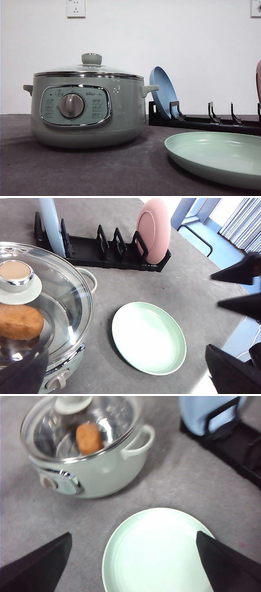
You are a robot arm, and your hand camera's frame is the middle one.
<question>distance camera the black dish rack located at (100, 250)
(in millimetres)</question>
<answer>About 690 mm from the camera.</answer>
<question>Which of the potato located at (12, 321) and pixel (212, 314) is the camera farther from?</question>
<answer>The farther one is pixel (212, 314).</answer>
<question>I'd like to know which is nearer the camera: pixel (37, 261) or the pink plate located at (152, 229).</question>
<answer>Pixel (37, 261) is closer to the camera.</answer>
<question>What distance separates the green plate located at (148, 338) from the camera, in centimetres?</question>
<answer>About 55.4 cm.</answer>
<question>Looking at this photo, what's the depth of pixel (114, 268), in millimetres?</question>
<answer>Estimated at 683 mm.</answer>
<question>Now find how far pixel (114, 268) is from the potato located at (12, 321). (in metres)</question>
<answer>About 0.389 m, straight-line.</answer>
